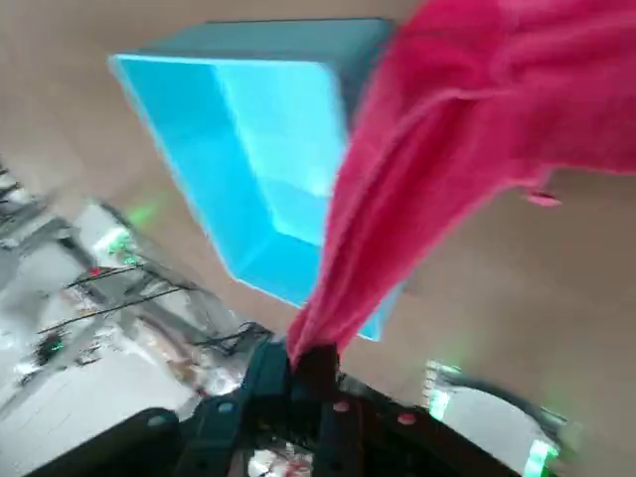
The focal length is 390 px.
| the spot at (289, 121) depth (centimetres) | 42.5 |
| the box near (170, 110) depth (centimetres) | 40.6 |
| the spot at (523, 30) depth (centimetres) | 22.9 |
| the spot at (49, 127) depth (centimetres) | 86.6 |
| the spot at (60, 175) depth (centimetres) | 108.8 |
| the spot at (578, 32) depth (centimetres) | 21.9 |
